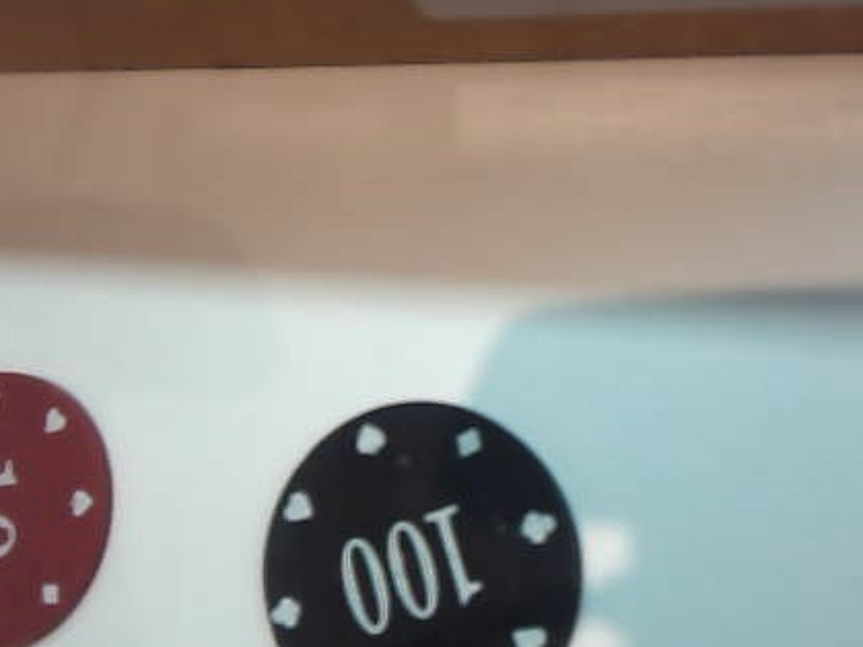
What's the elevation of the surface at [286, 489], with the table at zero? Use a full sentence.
Relative to the table, the height of the surface at [286, 489] is 0 millimetres.

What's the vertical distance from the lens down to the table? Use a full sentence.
The camera is 104 millimetres above the table.

